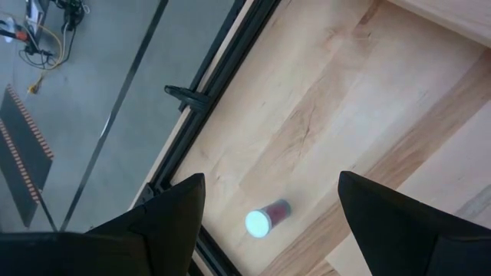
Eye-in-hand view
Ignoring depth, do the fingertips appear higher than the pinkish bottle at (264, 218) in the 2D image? yes
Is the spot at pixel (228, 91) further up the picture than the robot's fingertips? yes
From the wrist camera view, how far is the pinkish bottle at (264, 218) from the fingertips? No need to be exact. around 139 millimetres
